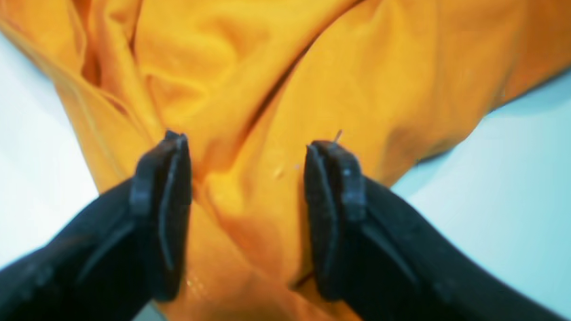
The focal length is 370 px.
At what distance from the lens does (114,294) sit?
2.81 inches

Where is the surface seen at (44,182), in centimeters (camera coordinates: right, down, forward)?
(-9.9, 0.9, 14.2)

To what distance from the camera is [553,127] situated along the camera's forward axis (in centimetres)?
20.8

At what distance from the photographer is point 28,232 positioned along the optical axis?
13.6cm

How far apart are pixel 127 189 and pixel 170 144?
1.7 centimetres

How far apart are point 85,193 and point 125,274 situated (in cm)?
8.7

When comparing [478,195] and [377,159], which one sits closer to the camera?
[377,159]

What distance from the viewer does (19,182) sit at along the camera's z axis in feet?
0.460

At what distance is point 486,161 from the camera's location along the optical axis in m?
0.194

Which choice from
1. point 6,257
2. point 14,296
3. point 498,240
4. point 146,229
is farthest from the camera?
point 498,240

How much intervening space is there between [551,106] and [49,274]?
0.241 meters

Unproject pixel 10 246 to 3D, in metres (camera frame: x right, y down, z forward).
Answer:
(-0.108, 0.033, 0.133)

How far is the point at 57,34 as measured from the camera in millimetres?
134

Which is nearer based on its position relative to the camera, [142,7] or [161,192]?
[161,192]

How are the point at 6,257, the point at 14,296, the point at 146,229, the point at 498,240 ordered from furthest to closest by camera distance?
the point at 498,240 > the point at 6,257 > the point at 146,229 > the point at 14,296

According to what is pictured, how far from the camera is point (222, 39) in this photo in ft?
0.498

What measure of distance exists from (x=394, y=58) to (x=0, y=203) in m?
0.162

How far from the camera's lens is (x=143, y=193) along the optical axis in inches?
2.95

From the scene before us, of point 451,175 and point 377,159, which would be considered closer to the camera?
point 377,159

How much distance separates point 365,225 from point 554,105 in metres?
0.189

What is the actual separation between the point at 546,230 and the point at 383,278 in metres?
0.161

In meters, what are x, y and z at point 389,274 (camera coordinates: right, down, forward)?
(0.020, 0.022, 0.071)

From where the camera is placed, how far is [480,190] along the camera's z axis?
18.8 centimetres
